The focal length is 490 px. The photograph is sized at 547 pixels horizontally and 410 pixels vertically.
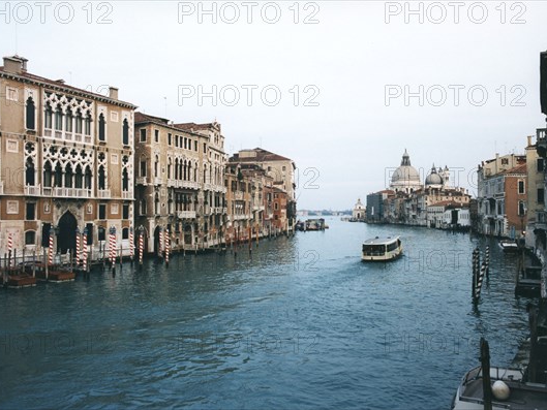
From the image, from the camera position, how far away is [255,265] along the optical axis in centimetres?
3880

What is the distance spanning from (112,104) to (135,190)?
25.5 ft

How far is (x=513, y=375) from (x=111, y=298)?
1835 centimetres

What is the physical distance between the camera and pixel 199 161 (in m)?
48.7

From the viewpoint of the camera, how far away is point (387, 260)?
42.7 m

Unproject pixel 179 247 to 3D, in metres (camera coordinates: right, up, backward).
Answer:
(-8.70, -3.92, -45.32)

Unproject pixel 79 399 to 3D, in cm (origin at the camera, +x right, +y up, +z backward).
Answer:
(-483, -483, -1221)

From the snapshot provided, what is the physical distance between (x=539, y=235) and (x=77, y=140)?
112ft

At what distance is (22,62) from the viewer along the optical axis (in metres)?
34.7

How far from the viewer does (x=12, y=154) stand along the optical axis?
30.0m

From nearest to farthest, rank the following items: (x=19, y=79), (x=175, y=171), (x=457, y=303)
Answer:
(x=457, y=303)
(x=19, y=79)
(x=175, y=171)

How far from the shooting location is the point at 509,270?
3568cm

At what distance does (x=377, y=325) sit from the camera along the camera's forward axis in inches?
782

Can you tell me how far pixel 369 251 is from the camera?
42905 mm

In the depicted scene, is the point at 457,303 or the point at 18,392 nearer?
the point at 18,392

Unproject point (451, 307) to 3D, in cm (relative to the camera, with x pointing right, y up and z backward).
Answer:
(851, -490, -2331)

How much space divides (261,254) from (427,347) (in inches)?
1286

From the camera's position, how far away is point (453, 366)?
14.9 metres

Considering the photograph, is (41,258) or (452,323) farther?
(41,258)

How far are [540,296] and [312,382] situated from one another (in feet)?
52.1

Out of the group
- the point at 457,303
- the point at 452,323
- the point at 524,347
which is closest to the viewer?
the point at 524,347

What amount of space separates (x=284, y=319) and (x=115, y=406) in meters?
9.75

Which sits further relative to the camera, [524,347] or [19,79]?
[19,79]
